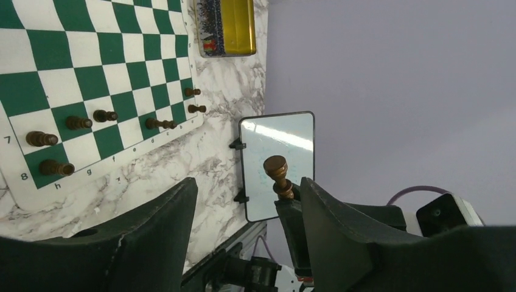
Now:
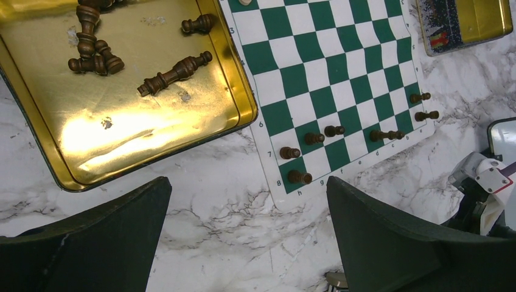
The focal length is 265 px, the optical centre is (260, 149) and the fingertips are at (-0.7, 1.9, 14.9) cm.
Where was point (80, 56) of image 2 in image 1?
out of view
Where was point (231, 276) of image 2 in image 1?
out of view
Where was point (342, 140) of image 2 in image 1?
[115, 126]
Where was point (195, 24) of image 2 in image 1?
out of view
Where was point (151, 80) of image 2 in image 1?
out of view
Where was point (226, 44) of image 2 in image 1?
out of view
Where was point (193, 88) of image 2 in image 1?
out of view
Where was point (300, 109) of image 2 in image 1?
[59, 87]
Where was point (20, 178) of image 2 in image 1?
out of view
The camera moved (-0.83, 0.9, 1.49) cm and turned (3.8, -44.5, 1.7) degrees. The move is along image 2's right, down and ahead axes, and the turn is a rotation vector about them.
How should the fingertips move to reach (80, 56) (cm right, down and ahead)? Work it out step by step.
In image 1: out of view, so can't triangulate
Depth ~ 22.7 cm
Right of the camera ~ -15.7 cm
Down from the camera ~ -8.0 cm
From the fingertips = (right, down, depth) - fingertips = (-15.7, -8.0, 22.7) - (-0.7, 1.9, 14.9) = (-15.0, -9.9, 7.8) cm
If I closed now, would that point be between the fingertips? no
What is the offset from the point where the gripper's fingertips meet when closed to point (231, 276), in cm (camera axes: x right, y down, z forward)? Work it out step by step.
In image 1: out of view, so can't triangulate
Depth ~ 29.6 cm
Right of the camera ~ -3.3 cm
Down from the camera ~ 14.4 cm
From the fingertips = (right, down, depth) - fingertips = (-3.3, 14.4, 29.6) - (-0.7, 1.9, 14.9) = (-2.6, 12.5, 14.7) cm
If I closed now, would that point be between the fingertips? no
